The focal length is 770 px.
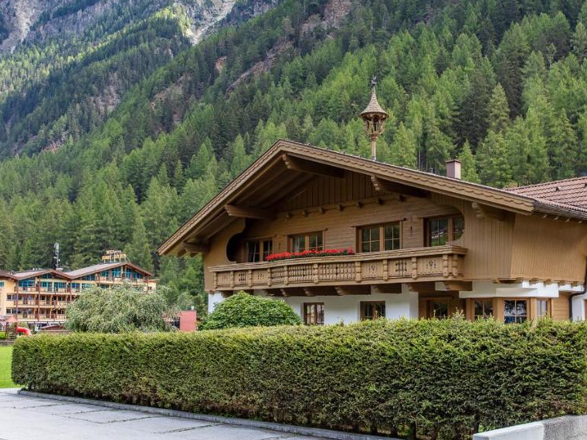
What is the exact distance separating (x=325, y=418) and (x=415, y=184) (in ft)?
31.4

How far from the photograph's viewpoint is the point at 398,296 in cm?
2520

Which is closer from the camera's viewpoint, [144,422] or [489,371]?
[489,371]

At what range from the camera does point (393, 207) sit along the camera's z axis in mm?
25607

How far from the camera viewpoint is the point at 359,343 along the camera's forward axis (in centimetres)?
1427

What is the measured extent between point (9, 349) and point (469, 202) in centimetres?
5021

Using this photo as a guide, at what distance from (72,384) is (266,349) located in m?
8.95

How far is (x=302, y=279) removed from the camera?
86.9 ft

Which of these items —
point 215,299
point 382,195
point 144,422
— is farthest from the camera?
point 215,299

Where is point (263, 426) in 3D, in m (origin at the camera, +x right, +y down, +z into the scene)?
(-0.62, 4.36, 16.38)

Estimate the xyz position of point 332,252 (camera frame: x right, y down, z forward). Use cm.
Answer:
(134, 110, 2636)

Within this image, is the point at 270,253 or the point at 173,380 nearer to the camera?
the point at 173,380

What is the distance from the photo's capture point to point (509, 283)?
869 inches

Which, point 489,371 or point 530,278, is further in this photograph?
point 530,278

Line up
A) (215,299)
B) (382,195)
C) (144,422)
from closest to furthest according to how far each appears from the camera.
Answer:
(144,422), (382,195), (215,299)

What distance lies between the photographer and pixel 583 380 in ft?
36.0

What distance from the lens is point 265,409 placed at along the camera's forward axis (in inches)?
644

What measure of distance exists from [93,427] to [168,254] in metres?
15.6

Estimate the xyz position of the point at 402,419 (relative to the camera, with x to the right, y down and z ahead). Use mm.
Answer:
(1905, 3511, 13406)

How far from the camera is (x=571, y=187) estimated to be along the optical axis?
1088 inches

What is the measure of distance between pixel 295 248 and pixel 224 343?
1252cm

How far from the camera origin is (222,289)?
30.1 metres

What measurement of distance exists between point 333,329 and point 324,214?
1306 cm
